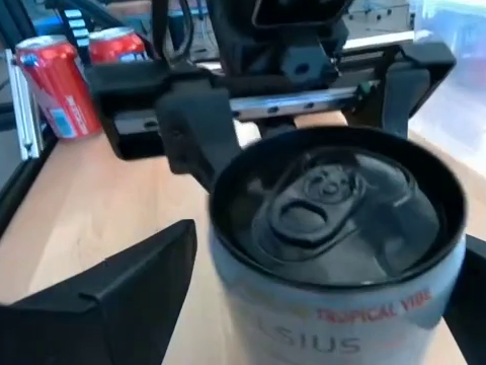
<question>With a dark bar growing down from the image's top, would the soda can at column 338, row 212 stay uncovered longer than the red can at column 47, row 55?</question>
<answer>yes</answer>
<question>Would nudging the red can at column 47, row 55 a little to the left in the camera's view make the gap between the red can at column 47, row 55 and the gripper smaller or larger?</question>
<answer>larger</answer>
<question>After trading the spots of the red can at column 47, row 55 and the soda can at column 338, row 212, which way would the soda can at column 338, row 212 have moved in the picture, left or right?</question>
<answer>left</answer>
